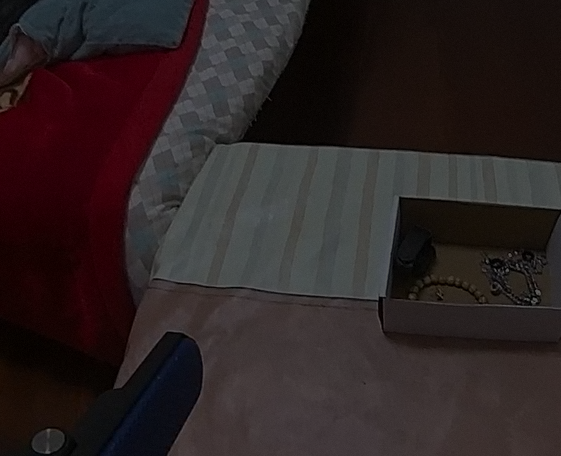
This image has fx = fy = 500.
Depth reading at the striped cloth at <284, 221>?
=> about 23.0 inches
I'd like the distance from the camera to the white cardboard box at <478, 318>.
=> about 16.3 inches
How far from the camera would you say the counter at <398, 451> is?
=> about 15.8 inches
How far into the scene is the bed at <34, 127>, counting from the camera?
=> about 27.3 inches
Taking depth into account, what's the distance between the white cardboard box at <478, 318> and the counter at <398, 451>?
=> about 5.6 inches
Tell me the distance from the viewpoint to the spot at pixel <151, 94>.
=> about 27.4 inches
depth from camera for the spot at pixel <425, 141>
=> about 49.2 inches
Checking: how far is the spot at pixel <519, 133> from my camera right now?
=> about 47.9 inches
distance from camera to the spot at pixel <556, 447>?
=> about 14.4 inches
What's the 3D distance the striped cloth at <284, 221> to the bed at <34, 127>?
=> about 17.0 inches
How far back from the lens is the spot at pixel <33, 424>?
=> about 36.2 inches
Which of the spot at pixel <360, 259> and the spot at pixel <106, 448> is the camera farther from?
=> the spot at pixel <360, 259>
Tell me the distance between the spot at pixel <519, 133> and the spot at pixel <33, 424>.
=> about 55.4 inches
